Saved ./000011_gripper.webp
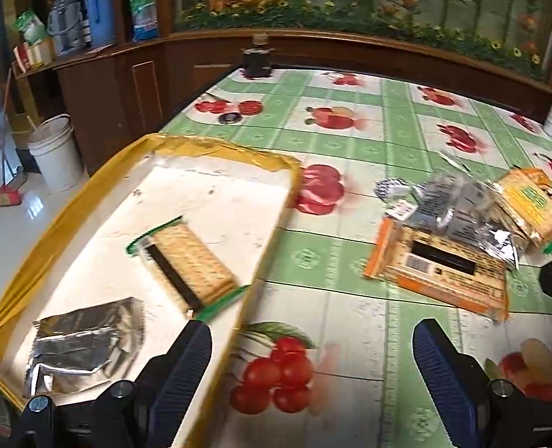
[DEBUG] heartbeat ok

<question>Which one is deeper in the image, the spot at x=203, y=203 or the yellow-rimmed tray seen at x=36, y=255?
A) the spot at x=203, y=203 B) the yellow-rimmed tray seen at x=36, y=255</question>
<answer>A)</answer>
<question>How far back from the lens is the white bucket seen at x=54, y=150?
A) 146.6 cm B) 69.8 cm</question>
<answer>A)</answer>
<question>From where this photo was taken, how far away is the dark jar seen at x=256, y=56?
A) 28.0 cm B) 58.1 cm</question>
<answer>B)</answer>
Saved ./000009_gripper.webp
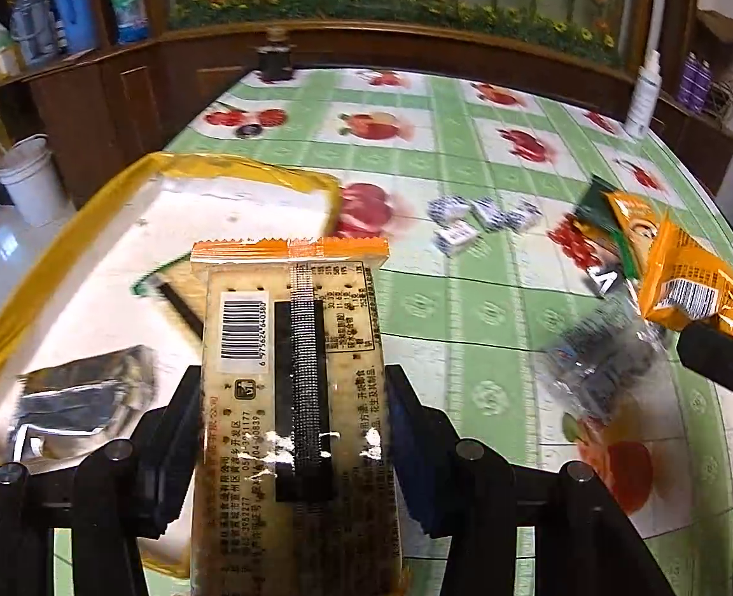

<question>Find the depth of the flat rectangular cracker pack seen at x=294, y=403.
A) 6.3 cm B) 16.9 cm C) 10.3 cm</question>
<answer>C)</answer>
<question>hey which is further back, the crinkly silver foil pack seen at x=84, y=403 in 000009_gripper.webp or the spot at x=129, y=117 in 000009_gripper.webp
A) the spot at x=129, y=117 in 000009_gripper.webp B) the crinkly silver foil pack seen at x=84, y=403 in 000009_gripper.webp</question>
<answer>A)</answer>
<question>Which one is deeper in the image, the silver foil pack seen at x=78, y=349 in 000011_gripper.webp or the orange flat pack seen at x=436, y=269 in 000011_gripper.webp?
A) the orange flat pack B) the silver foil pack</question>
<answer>A)</answer>
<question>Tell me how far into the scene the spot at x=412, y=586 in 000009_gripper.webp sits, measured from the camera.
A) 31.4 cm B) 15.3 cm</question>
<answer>B)</answer>
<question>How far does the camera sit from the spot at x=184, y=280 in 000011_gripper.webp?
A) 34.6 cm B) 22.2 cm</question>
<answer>B)</answer>
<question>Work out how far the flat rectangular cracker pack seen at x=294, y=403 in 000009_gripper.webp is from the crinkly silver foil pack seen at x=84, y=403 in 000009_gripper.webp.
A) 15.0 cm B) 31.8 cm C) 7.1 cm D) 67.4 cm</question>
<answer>A)</answer>
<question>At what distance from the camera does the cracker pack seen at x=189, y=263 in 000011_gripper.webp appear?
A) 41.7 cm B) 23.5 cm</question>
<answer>B)</answer>
